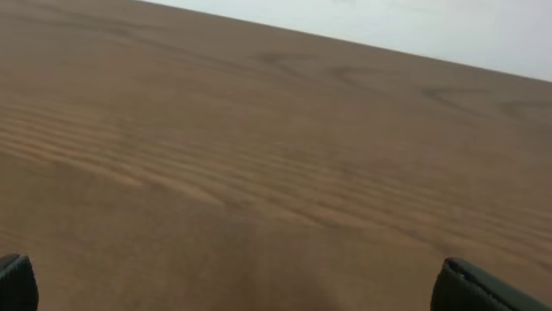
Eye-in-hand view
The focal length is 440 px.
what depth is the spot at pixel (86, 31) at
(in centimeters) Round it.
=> I'd say 50 cm.
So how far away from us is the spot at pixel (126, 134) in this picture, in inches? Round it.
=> Roughly 15 in.
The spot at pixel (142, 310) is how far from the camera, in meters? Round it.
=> That's 0.26 m.
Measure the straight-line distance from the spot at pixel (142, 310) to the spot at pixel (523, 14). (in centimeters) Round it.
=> It comes to 59 cm.
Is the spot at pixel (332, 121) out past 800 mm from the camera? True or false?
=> false
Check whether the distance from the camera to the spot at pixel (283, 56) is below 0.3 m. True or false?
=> false
